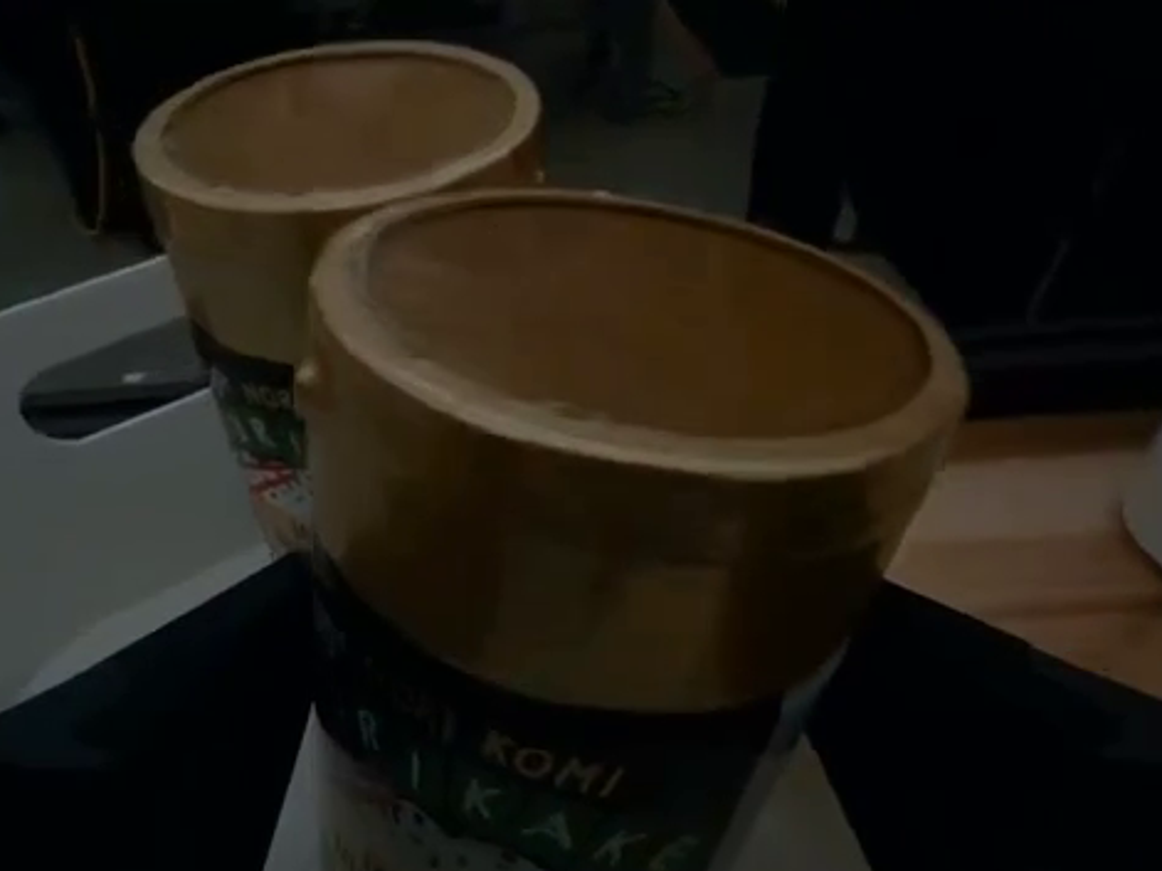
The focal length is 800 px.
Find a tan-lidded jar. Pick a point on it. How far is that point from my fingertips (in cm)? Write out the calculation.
Where the fingertips would meet: at (550, 590), depth ≈ 11.0 cm
Tan-lidded jar: at (583, 482), depth ≈ 5.5 cm
Forward = object depth - fingertip depth = 5.5 - 11.0 = -5.5 cm
Right of the fingertips ≈ -0.3 cm
Down from the fingertips ≈ -1.7 cm
Total distance = sqrt(forward^2 + right^2 + down^2) = sqrt((-5.5)^2 + (-0.3)^2 + (-1.7)^2) = 5.8 cm
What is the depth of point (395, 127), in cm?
12.0
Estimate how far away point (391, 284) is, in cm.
8.3
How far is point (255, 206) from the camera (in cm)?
9.2
